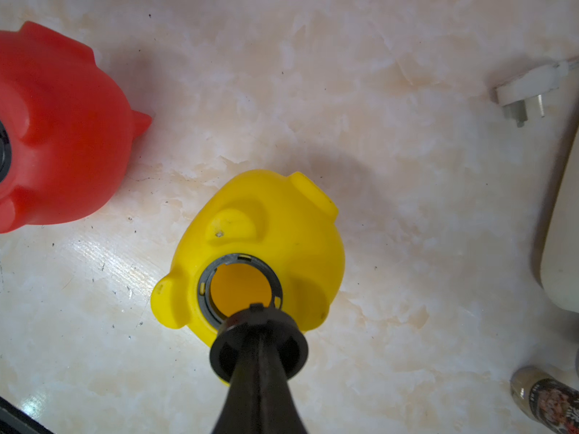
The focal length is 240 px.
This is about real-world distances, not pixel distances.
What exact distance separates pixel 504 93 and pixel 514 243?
0.126m

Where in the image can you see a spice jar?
(559, 401)

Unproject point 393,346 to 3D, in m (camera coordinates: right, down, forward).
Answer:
(0.094, 0.111, 0.242)

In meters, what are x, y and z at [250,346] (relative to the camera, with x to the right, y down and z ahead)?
(-0.014, 0.042, 0.085)

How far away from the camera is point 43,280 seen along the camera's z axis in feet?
0.652

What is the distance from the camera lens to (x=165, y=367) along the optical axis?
0.215 metres

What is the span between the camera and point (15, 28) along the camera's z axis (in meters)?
0.191

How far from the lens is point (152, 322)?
0.212 meters

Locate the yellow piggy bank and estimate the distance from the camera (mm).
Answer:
[269, 233], 125 mm

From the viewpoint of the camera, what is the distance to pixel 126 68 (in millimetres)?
205

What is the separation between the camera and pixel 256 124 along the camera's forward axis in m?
0.222

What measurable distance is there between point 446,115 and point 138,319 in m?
0.336

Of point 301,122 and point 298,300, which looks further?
point 301,122

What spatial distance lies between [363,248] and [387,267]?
27 millimetres

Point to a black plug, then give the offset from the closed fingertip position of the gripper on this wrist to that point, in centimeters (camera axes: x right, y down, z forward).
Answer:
[227, 350], offset (-1.3, 0.1, -0.2)

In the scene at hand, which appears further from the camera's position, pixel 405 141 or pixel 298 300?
pixel 405 141

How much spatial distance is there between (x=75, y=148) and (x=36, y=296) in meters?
0.167

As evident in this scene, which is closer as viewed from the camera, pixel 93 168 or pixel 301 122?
pixel 93 168

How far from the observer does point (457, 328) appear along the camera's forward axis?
249 mm

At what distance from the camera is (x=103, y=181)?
15.5cm
